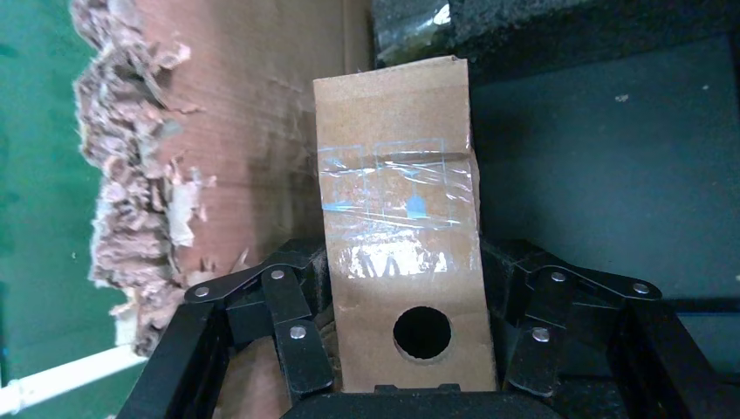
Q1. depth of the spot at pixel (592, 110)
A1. 22.6 centimeters or so.

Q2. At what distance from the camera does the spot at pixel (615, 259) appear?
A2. Estimated at 22.6 centimeters.

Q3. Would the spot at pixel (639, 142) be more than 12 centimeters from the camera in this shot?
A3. yep

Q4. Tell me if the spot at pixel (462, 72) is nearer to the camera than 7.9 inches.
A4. yep

